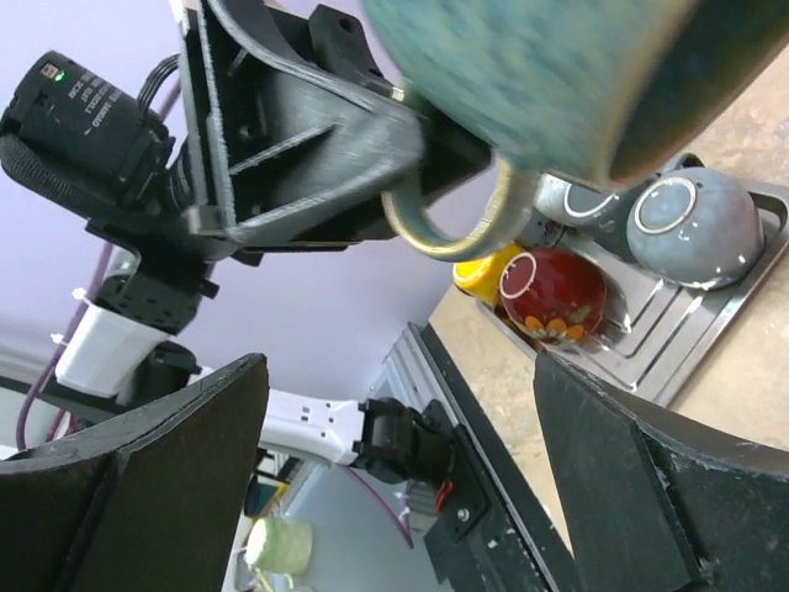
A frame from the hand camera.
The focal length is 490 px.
[request] Would the teal mug @ (584,91) have to shift to the right or to the left to be centred horizontally in the shot?
[reply] Left.
[request] If someone slid the metal tray @ (663,326) over to the teal mug @ (584,91), would it travel up or down in the frame?
[reply] Up.
[request] If the gripper moves right, does it get farther from the metal tray @ (663,326)? Return a boolean.
[reply] False
[request] From where the camera sits, is the teal mug @ (584,91) farther or closer than the metal tray @ (663,326)?
[reply] Closer.
